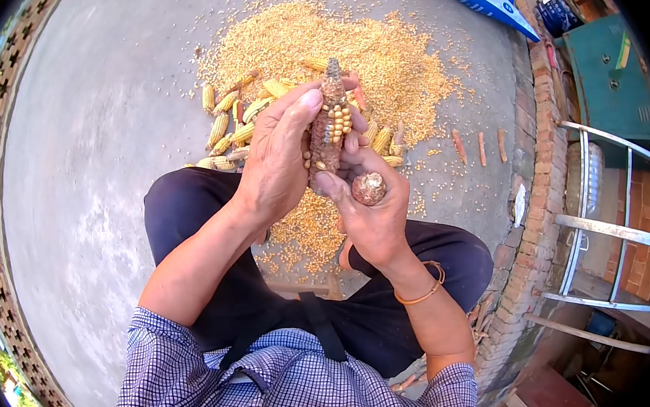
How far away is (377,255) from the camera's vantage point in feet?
0.707

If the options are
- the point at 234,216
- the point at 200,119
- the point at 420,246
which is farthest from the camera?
the point at 200,119

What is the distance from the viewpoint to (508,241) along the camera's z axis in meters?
0.853

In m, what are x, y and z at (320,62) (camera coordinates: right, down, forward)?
(-0.011, -0.441, 0.650)

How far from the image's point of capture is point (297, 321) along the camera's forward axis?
1.211 ft

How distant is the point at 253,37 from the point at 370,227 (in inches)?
30.59

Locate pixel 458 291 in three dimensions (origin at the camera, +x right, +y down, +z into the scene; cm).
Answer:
(20.2, 13.0, 29.7)

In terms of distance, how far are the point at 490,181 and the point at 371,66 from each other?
2.111ft

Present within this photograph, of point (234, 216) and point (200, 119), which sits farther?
point (200, 119)

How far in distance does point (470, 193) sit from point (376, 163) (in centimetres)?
78.7

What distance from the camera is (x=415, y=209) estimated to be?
0.777 m

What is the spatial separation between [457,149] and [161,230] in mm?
904

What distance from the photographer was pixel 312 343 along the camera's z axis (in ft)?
1.069

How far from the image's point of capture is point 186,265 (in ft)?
0.693

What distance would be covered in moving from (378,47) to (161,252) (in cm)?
84.1

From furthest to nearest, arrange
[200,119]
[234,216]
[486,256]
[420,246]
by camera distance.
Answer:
[200,119] → [420,246] → [486,256] → [234,216]

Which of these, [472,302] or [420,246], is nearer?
[472,302]

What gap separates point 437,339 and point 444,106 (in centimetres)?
78.5

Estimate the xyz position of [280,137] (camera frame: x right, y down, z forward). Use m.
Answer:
(-0.032, -0.048, 0.166)

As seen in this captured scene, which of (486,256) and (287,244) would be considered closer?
(486,256)

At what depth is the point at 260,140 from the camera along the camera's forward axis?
17.3 cm

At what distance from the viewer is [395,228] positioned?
213 mm

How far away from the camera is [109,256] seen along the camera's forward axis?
0.667 metres
